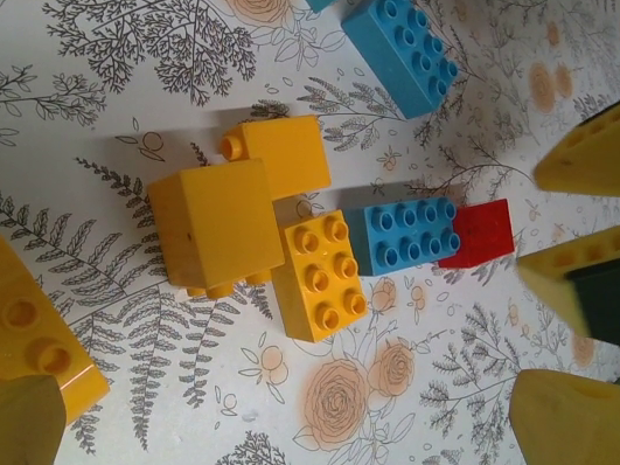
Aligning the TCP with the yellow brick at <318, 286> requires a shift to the right.
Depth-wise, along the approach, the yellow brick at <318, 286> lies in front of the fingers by 0.085 m.
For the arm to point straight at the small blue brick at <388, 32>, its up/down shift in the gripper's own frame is 0.061 m up.
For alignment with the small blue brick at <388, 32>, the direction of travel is right.
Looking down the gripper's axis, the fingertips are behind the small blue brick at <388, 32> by 0.171 m.
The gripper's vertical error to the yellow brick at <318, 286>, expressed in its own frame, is 0.030 m down.
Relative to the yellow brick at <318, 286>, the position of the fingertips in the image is lower.
